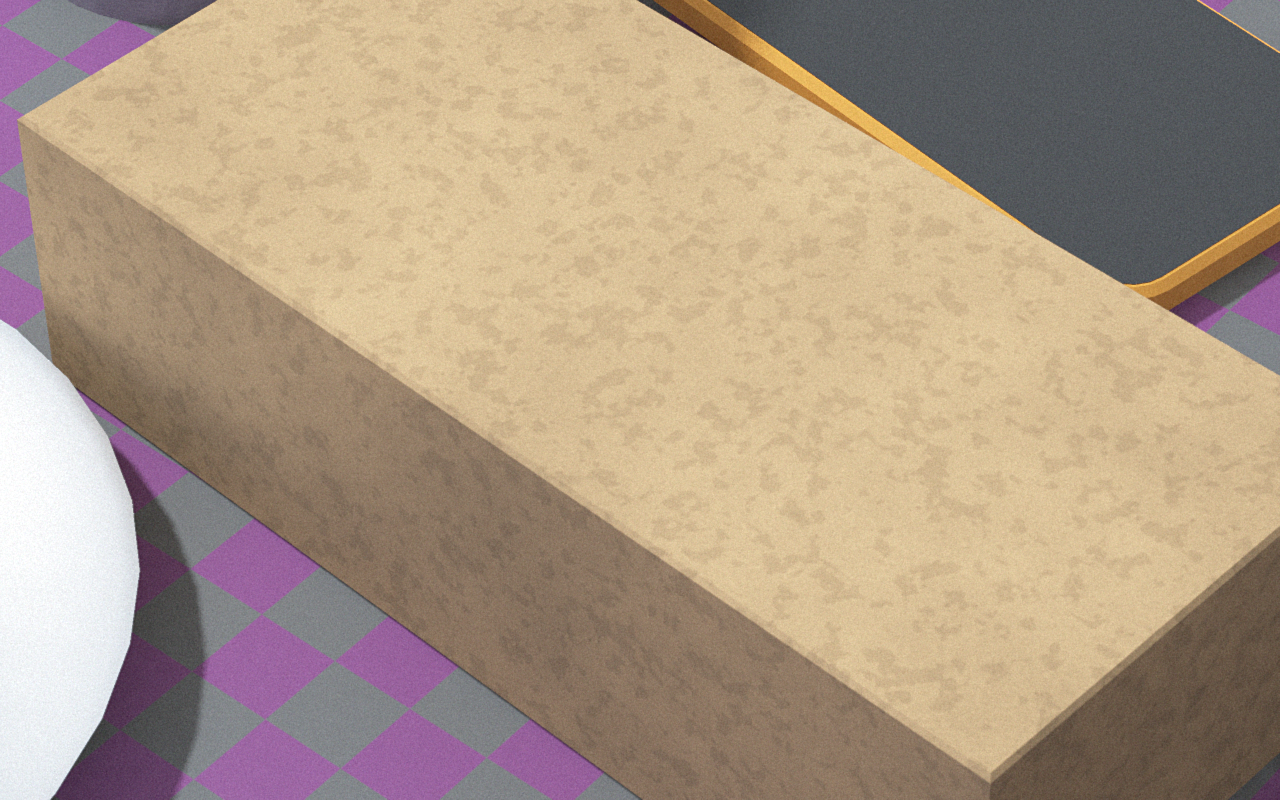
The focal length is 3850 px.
- Guess how far the spot at pixel [498, 630] is from the lens.
[A] 275 millimetres
[B] 584 millimetres
[C] 401 millimetres
- B
- Can you tell how far the spot at pixel [794, 146] is from the camera?
[A] 863 millimetres
[B] 423 millimetres
[C] 604 millimetres
[D] 296 millimetres
- C
- What's the camera depth reading for the spot at pixel [617, 244]?
[A] 587 millimetres
[B] 829 millimetres
- A
- Guess how far the spot at pixel [1199, 772] is from the lens.
[A] 1800 millimetres
[B] 565 millimetres
[C] 1008 millimetres
- B
- Relative to the camera, is the spot at pixel [993, 157] farther off than the spot at pixel [725, 582]?
[A] No
[B] Yes
- B
- What's the camera depth reading for the spot at pixel [1233, 265]?
[A] 971 millimetres
[B] 2073 millimetres
[C] 664 millimetres
[D] 1418 millimetres
- C
- What's the straight distance from the spot at pixel [993, 157] over to the spot at pixel [1199, 772]?
[A] 150 millimetres
[B] 103 millimetres
- A
